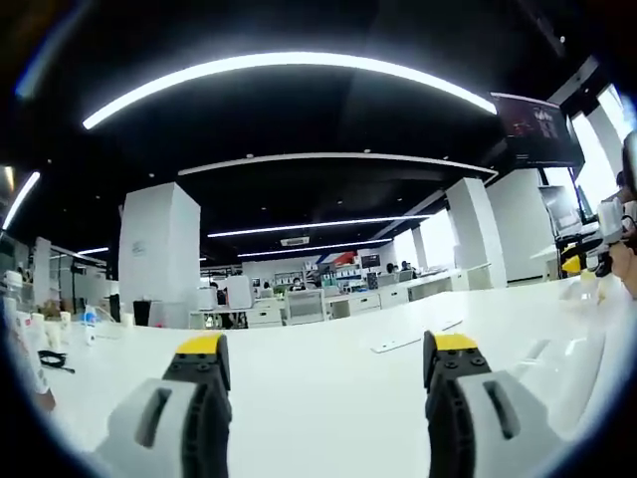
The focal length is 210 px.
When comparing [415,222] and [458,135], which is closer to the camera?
[458,135]

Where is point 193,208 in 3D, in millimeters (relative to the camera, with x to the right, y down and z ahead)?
(-2274, -506, 3132)

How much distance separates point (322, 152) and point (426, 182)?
2.63 m

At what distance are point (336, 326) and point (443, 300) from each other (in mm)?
559

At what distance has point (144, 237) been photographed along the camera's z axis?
7.139 ft

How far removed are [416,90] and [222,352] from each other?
109.94 inches

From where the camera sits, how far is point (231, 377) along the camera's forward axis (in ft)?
1.15

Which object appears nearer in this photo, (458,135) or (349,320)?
(349,320)

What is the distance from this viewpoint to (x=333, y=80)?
175.2 centimetres

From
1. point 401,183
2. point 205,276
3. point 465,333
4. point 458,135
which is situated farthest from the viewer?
point 205,276

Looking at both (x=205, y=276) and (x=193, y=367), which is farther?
(x=205, y=276)

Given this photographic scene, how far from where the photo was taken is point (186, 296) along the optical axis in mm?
2446

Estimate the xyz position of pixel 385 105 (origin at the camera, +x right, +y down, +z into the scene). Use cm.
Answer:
(75.7, -162.4, 212.2)

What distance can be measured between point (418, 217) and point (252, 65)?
5278 millimetres

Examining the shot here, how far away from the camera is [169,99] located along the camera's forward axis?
4.553 ft

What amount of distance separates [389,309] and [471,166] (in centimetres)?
377.6

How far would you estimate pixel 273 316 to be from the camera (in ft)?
7.26

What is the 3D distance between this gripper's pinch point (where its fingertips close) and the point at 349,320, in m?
0.95

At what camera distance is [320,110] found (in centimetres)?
214.0

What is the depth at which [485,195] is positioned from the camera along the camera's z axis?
12.144 ft

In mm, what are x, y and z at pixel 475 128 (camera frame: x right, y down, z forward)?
(2461, -1767, 2403)

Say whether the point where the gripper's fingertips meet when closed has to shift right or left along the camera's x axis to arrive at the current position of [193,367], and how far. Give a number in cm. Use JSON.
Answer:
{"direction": "left", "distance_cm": 5.2}

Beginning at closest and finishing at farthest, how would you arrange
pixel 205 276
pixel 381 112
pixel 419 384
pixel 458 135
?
pixel 419 384 < pixel 381 112 < pixel 458 135 < pixel 205 276

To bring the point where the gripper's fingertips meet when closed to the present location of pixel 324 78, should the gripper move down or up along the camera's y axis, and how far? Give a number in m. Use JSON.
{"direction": "up", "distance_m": 1.697}

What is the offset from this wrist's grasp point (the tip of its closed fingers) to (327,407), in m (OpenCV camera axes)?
(0.008, 0.200, 0.109)

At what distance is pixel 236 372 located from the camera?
0.38 metres

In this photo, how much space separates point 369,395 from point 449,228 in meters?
5.72
